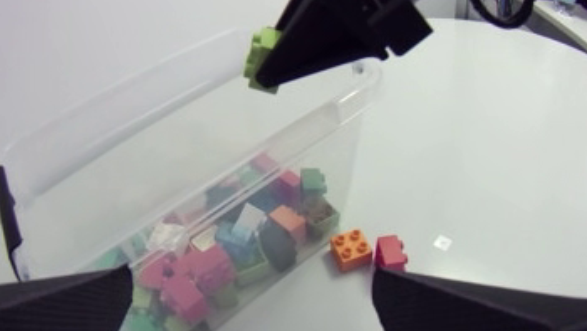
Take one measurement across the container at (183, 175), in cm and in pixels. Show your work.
Physical span ~ 22.4 cm
Opposite edges: (141, 75), (265, 286)
Span in the image = sqrt((265 - 141)**2 + (286 - 75)**2) = 245 px
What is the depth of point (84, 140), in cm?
32.1
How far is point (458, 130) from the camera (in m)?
0.472
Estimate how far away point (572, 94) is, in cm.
49.8
